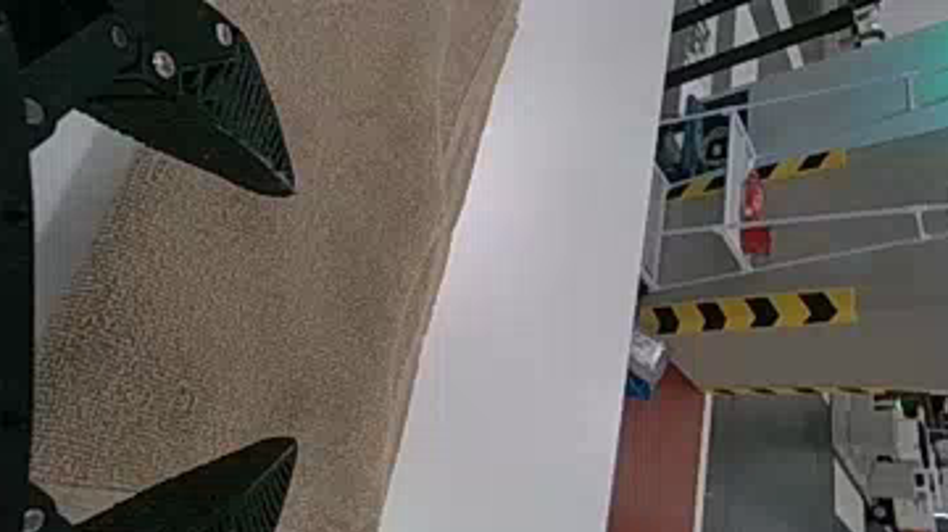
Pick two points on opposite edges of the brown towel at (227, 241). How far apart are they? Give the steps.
True size ≈ 15.6 cm
Edge pixels: (115, 212), (434, 295)
Size in the image = √((434 − 115)² + (295 − 212)²) = 330 px
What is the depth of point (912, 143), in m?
2.06
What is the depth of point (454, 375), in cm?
35.2
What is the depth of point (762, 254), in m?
2.04
